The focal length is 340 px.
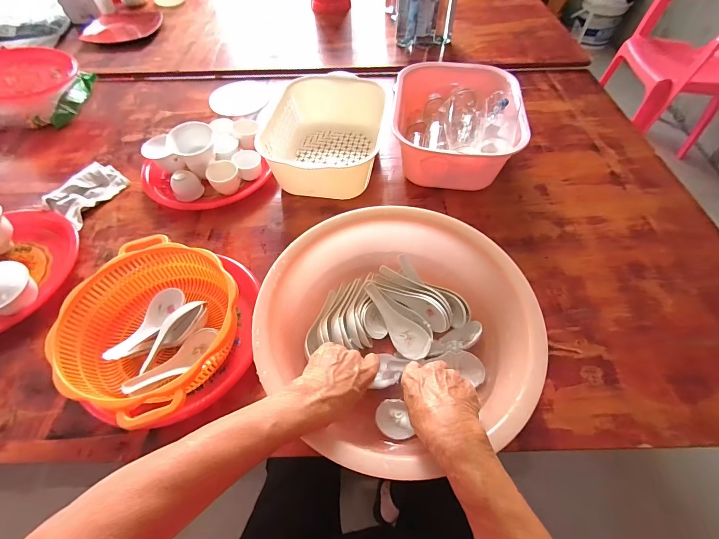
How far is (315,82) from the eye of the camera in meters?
0.695

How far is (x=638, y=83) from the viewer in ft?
4.441

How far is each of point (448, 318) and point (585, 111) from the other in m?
0.677

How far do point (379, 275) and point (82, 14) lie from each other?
52.58 inches

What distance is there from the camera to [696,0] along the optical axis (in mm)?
1357

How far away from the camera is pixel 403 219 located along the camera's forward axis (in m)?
0.477

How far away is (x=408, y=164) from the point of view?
60.9 cm

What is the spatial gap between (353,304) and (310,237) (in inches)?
4.48

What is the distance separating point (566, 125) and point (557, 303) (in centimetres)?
47.2

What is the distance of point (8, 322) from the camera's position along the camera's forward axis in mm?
496

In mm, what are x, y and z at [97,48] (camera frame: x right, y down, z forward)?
(-829, -698, 1058)

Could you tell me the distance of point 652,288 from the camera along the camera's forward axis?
0.522m

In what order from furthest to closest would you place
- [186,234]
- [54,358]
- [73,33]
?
[73,33]
[186,234]
[54,358]

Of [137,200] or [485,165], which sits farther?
[137,200]

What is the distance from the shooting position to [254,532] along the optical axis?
43.9 cm

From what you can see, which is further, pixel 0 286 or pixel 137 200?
pixel 137 200

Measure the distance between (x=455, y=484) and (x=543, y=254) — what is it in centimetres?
42.1

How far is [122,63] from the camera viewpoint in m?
0.942

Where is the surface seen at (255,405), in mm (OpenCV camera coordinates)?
(-94, 123, 303)

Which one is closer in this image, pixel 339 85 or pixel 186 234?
pixel 186 234

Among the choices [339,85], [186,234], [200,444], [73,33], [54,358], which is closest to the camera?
[200,444]

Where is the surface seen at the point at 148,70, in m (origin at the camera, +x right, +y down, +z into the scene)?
(-0.588, -0.555, 0.934)

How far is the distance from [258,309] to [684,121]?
2.047 meters
